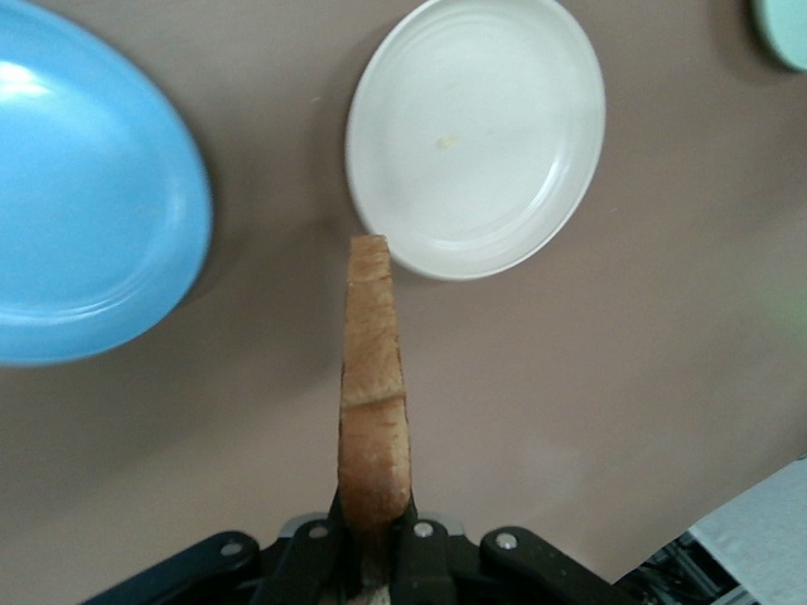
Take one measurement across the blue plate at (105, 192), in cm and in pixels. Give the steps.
Actual span ≈ 18.1 cm
Edge pixels: (105, 46), (105, 349)
Apparent span = 349 - 46 = 303 px
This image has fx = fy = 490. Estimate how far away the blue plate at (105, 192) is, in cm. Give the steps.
Distance from the camera = focal length · actual span / apparent span = 490 · 18.1 / 303 = 29.3 cm
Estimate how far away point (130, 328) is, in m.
0.32
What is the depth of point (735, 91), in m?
0.43
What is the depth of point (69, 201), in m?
0.28
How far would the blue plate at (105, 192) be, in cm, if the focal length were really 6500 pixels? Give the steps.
Distance from the camera = focal length · actual span / apparent span = 6500 · 18.1 / 303 = 388.3 cm
